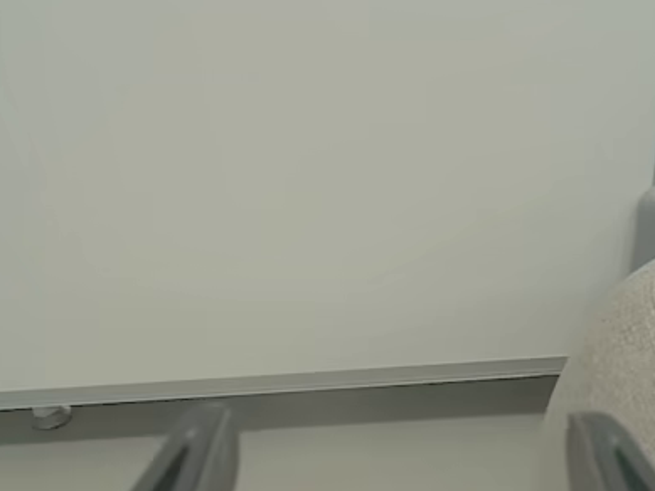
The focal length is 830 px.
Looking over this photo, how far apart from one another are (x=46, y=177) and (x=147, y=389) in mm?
219

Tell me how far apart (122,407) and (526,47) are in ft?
1.762

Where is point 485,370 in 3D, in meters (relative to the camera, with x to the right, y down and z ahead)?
(0.149, 0.117, 0.780)

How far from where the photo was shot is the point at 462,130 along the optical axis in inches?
26.58

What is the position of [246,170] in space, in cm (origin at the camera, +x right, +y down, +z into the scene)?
(-6.5, -5.7, 69.7)

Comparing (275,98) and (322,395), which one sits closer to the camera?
(275,98)

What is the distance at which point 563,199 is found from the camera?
0.696 m

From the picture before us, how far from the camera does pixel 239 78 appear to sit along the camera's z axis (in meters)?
0.664

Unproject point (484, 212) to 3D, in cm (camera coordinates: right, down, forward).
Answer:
(12.8, -2.6, 70.5)

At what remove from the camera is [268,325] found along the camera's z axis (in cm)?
76.5

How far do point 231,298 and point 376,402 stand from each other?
0.739ft

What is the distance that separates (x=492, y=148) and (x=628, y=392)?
372 mm

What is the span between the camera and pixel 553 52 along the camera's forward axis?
0.645 meters

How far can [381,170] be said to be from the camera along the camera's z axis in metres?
0.692

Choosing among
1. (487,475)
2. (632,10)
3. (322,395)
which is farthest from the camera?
(322,395)

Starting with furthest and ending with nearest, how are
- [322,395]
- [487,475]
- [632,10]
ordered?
[322,395] → [487,475] → [632,10]

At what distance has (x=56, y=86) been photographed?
673 mm

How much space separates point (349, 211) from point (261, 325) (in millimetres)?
138

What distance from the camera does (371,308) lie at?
752mm

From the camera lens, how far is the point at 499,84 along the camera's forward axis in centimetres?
65.8

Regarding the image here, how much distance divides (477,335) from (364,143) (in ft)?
0.681

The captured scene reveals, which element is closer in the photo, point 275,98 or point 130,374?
point 275,98

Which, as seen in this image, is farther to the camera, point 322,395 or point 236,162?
point 322,395
